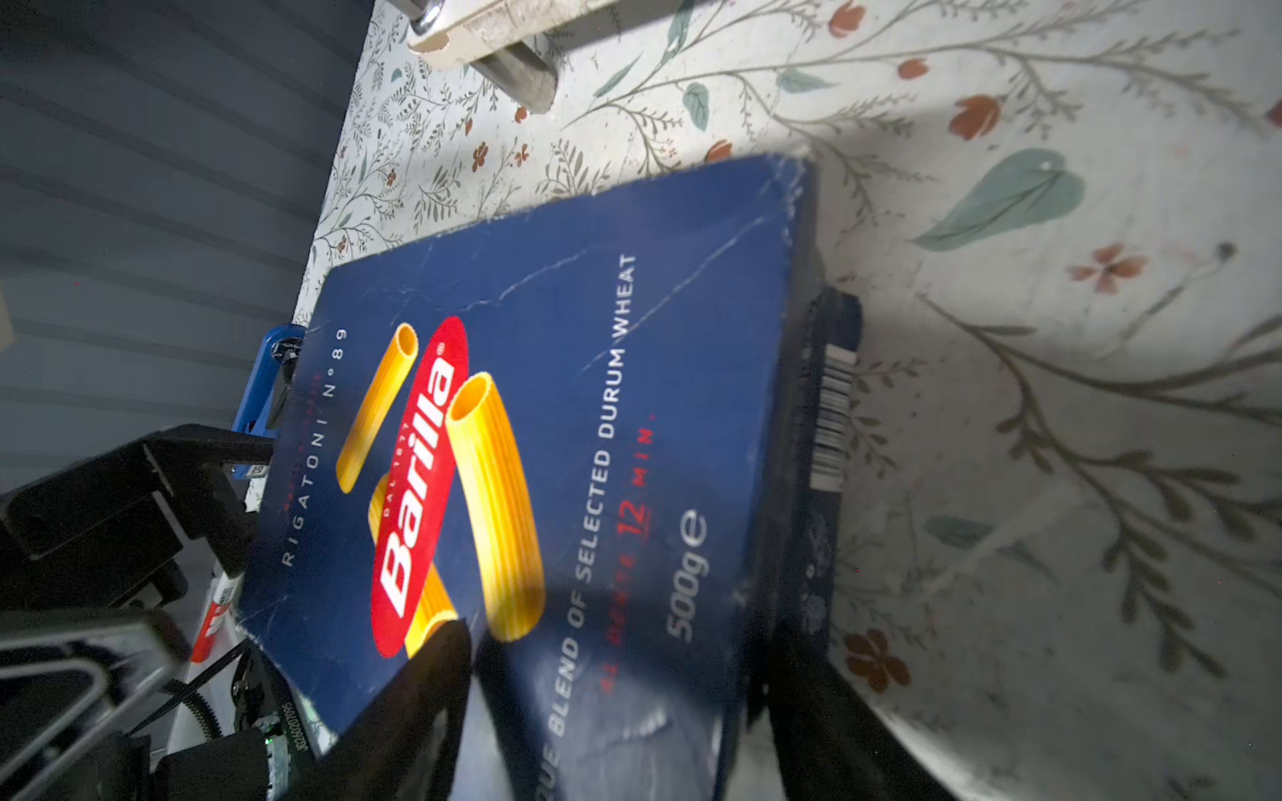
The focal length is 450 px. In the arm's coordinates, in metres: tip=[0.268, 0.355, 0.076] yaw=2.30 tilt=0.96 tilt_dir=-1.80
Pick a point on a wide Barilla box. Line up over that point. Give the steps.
Wide Barilla box: pixel (545, 468)
Going straight down, the gripper lands at: (612, 647)
Error right in the image ≈ -0.006 m
Error up in the image ≈ 0.034 m
Image right, in the arm's axes = (cos(yaw), sin(yaw)) = (cos(2.30), sin(2.30)) = (-0.666, 0.746)
Image up, in the arm's axes = (-sin(yaw), cos(yaw)) = (-0.746, -0.666)
Move = error right * image right + error up * image up = -0.006 * (-0.666, 0.746) + 0.034 * (-0.746, -0.666) = (-0.021, -0.027) m
New position = tip + move = (0.268, 0.355) + (-0.021, -0.027) = (0.247, 0.328) m
Length of the move = sqrt((-0.021)^2 + (-0.027)^2) = 0.034 m
Already lined up (within 0.02 m)? 0.034 >= 0.02, so no
